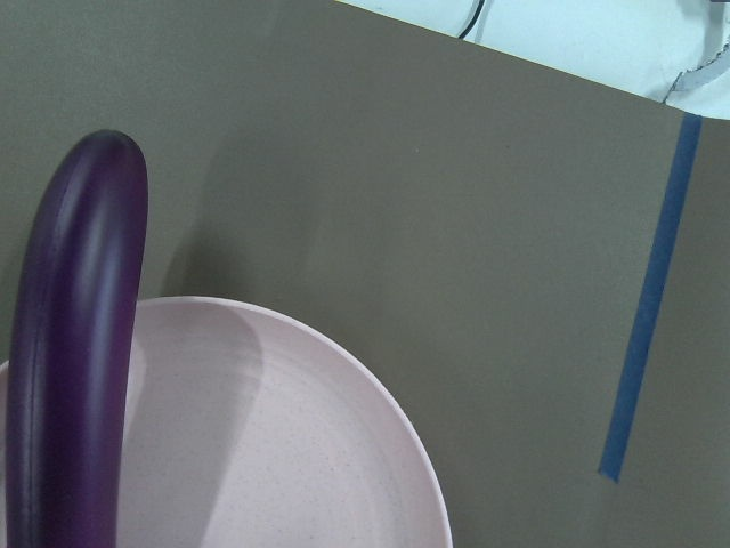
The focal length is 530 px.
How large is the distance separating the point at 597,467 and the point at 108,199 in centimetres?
24.5

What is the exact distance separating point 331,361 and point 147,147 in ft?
0.494

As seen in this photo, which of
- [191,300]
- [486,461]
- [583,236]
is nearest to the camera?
[191,300]

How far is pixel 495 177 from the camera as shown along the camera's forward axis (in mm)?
277

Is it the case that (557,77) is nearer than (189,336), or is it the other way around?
(189,336)

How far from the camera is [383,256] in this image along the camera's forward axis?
10.56 inches

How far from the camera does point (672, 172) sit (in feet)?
0.914

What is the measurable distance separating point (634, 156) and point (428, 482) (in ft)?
0.649

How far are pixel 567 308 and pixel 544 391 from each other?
4.2 cm

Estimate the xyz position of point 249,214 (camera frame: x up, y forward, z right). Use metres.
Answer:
(0.032, 0.271, -0.059)

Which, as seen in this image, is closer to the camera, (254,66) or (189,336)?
(189,336)

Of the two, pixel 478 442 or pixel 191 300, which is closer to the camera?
pixel 191 300

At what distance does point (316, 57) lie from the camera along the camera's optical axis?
0.944ft

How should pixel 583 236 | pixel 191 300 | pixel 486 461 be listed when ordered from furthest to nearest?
pixel 583 236, pixel 486 461, pixel 191 300

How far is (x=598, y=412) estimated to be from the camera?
25.6cm

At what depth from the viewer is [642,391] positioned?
0.258 meters

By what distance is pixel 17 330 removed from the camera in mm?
194

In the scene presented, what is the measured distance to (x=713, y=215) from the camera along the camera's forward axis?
0.273m

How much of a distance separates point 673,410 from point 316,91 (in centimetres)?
24.1

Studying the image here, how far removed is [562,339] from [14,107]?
1.013 feet

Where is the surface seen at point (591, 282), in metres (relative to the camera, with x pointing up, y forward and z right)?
(-0.003, 0.267, 0.114)

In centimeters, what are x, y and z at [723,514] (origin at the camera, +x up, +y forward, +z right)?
(-11.1, 24.7, 16.8)

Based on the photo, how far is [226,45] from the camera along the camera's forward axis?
0.946 ft
